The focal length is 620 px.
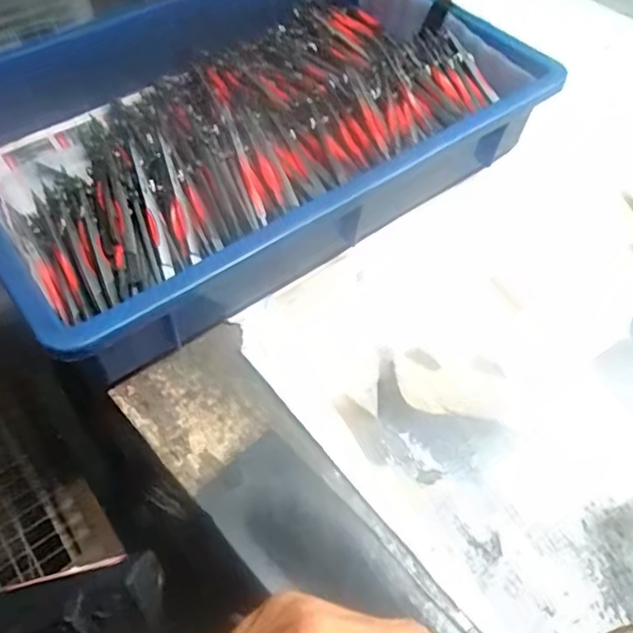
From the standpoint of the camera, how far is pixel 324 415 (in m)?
0.384

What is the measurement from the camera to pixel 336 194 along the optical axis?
15.43 inches

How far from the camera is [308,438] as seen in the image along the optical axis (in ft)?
1.236

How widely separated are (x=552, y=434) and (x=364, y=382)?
0.388 feet

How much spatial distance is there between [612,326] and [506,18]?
1.166ft

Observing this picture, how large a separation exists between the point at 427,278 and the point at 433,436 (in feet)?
0.392

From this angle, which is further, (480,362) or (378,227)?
(378,227)

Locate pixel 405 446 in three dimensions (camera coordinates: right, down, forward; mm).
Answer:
(53, 78, 379)

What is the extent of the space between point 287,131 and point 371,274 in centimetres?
12.1

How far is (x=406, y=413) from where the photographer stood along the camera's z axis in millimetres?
393

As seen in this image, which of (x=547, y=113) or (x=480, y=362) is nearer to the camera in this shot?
(x=480, y=362)

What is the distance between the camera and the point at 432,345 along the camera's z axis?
422 mm

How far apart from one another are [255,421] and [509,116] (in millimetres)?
290

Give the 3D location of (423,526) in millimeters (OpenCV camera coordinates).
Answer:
(59, 116, 355)

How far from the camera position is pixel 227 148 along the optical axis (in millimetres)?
412

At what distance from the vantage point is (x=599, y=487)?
1.225 ft

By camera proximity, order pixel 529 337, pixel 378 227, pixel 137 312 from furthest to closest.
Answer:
pixel 378 227 → pixel 529 337 → pixel 137 312

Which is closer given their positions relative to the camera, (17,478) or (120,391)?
(120,391)

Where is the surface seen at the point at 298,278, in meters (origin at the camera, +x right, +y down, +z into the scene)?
(-0.013, -0.028, 0.446)

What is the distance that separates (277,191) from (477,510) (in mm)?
229

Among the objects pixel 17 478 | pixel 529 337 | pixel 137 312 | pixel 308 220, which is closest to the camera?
pixel 137 312

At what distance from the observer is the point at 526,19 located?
0.628 metres

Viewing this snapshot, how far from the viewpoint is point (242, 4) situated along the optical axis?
63.7 cm
